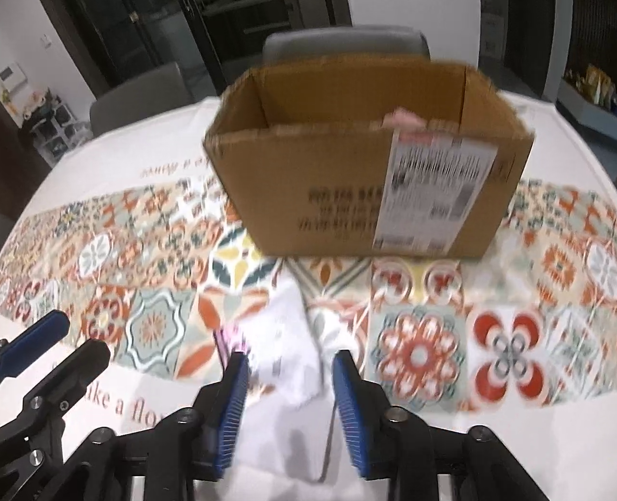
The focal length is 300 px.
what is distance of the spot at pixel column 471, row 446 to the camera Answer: 6.2 centimeters
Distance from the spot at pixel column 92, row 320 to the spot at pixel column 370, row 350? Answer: 34.6 centimeters
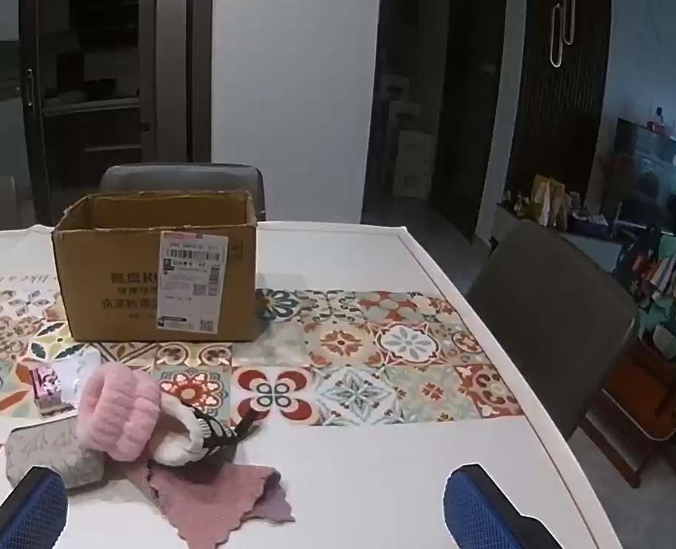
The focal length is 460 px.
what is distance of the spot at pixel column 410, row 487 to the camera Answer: 38.5 centimeters
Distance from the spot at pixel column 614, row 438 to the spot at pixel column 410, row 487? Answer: 155.0 centimeters
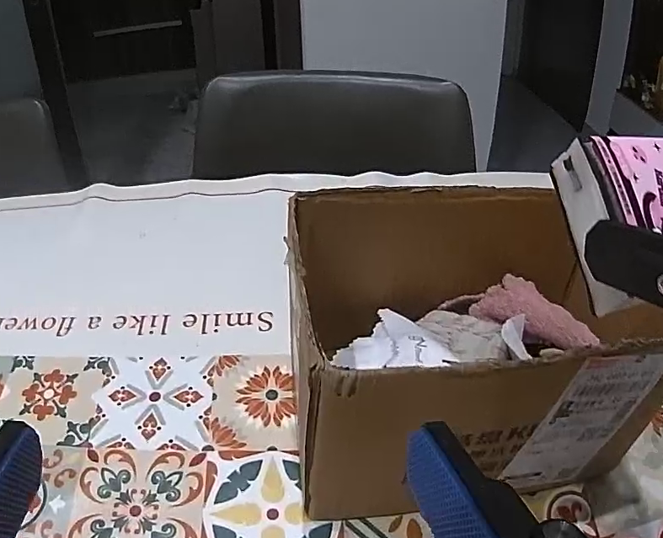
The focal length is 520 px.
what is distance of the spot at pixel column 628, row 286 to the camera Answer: 12.9 centimeters
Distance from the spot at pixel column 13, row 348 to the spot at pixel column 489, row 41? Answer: 142.9 centimeters
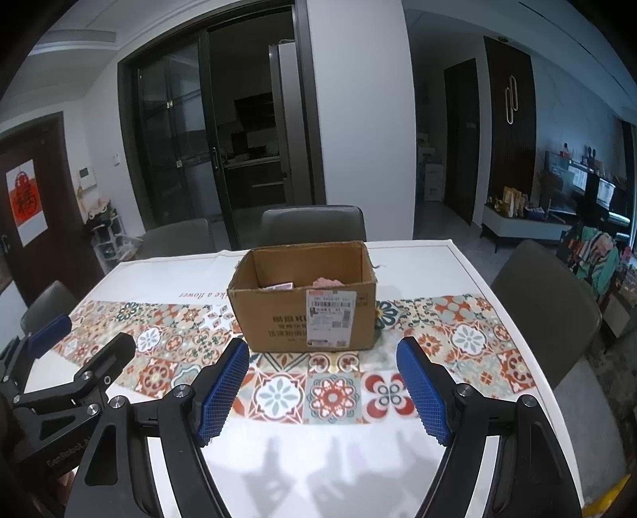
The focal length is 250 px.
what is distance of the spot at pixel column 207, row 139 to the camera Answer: 140.7 centimeters
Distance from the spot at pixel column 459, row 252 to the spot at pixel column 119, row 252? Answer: 239.1 centimeters
